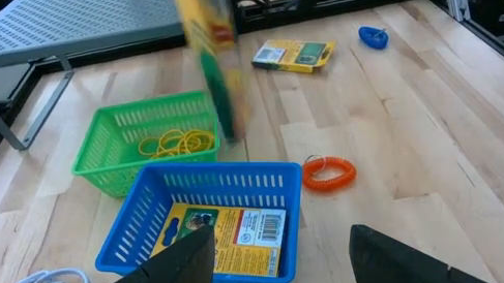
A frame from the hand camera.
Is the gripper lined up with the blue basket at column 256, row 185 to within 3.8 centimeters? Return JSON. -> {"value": false}
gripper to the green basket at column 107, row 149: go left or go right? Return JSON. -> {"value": "left"}
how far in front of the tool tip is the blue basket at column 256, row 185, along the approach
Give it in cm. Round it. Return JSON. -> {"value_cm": 20}
